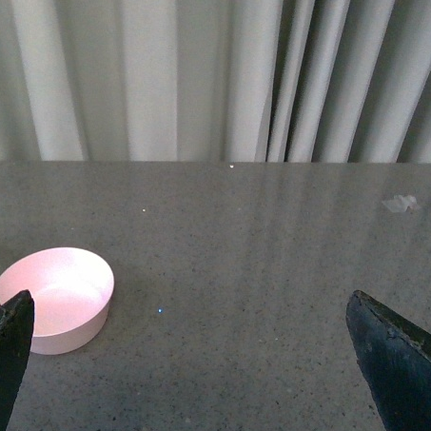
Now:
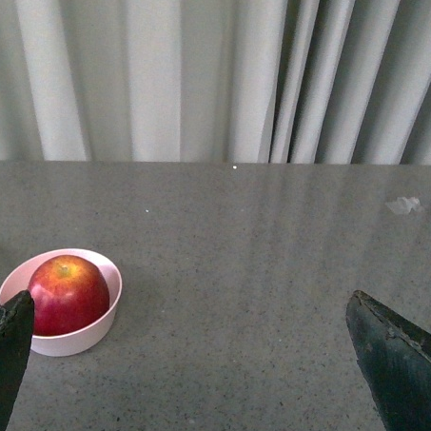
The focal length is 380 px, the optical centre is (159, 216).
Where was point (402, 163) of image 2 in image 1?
[399, 161]
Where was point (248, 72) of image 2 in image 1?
[245, 71]
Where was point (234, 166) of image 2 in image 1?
[231, 166]
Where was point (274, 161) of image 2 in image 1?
[271, 160]
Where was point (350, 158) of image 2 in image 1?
[347, 156]
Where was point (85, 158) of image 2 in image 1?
[81, 158]
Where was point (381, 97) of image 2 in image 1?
[377, 96]
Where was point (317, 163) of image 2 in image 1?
[314, 161]
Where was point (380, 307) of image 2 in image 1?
on the gripper
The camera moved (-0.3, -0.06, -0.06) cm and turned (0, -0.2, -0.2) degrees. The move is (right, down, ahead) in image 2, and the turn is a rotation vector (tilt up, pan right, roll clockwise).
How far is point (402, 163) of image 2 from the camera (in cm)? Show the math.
Match in image 1: (399, 161)
Lens distortion: small
Corrected for the turn = (399, 161) rotated by (0, 0.2, 0.2) degrees = (401, 162)
Disparity in x = 401 - 402 = -1 px, too small to triangulate
Estimated depth ≈ 72.1 cm
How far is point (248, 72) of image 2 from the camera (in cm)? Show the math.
Match in image 1: (245, 71)
Lens distortion: small
Corrected for the turn = (245, 71) rotated by (0, 0.2, 0.2) degrees = (247, 71)
Disparity in x = 247 - 248 = -1 px, too small to triangulate
Estimated depth ≈ 60.9 cm
